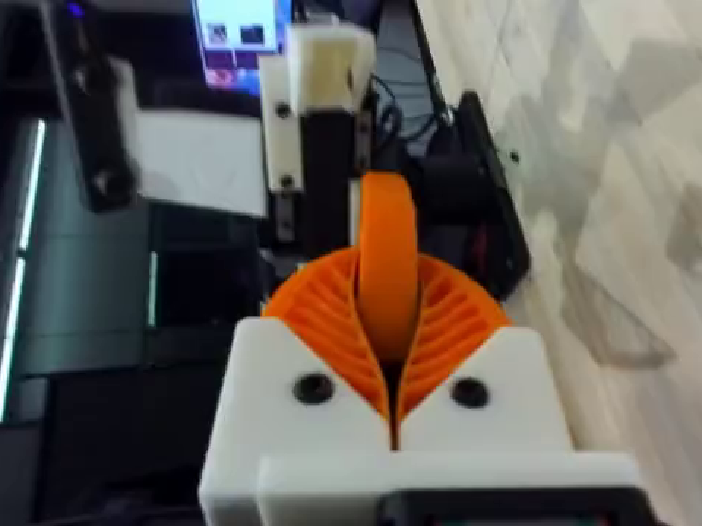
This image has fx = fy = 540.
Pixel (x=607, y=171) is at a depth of 12.3 in.
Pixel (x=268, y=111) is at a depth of 11.1 in.
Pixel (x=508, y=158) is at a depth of 17.5 in.
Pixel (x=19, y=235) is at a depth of 110.8 in.
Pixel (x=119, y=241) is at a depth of 118.6 in.
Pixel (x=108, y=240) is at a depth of 118.1 in.
